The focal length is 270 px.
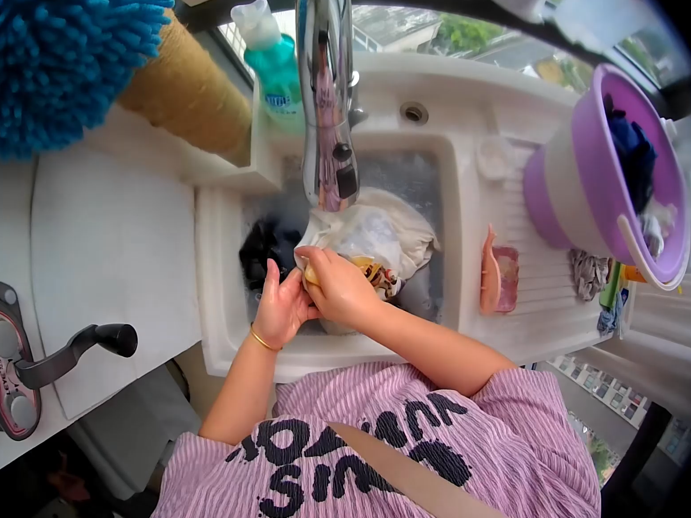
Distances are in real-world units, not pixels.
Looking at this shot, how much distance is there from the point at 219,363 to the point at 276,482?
37.9cm

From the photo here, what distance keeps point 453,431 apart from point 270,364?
0.930ft

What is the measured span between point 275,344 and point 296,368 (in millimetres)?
126

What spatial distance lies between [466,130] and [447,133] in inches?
1.90

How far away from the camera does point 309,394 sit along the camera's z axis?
0.398 meters

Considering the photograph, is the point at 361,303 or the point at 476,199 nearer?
the point at 361,303

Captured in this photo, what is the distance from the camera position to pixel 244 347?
374 mm

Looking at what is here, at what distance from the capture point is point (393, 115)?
478mm

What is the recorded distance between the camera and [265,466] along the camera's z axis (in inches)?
7.81

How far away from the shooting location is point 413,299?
0.535 metres

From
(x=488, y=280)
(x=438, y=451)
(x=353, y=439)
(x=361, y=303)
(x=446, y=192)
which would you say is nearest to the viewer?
(x=438, y=451)

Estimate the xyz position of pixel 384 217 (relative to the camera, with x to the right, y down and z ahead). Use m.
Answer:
(0.075, -0.078, 0.517)

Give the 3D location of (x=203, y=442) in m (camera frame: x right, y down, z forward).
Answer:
(-0.194, 0.262, 0.282)

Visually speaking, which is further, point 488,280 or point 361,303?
point 488,280

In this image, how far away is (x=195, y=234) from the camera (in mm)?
470

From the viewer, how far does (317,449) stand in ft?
0.699

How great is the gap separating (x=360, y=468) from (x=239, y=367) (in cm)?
25.4

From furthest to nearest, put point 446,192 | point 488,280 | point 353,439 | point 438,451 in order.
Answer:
point 446,192 → point 488,280 → point 353,439 → point 438,451

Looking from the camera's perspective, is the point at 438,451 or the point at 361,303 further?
the point at 361,303

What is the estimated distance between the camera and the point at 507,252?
0.463 m

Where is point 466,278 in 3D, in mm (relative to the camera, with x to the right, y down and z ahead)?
(230, 36, 479)

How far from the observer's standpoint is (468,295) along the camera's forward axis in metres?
0.482

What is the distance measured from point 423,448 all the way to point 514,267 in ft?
1.320
